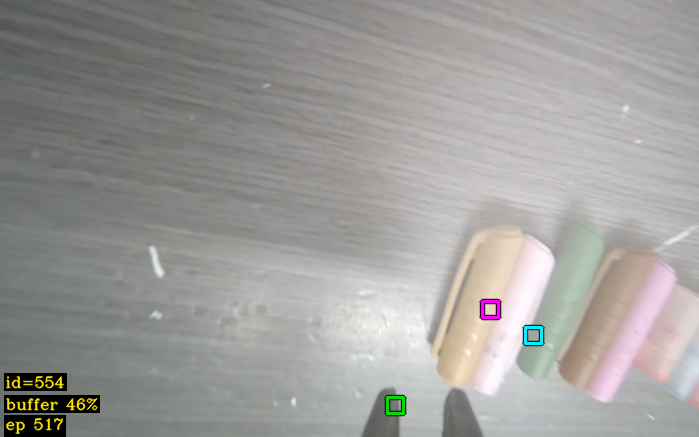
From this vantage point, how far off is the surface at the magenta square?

That's 11.7 centimeters.

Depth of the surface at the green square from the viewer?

The camera is 8.6 centimeters from the surface at the green square.

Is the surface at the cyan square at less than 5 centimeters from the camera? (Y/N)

N

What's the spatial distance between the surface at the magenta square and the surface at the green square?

Around 5.0 centimeters, point to point.

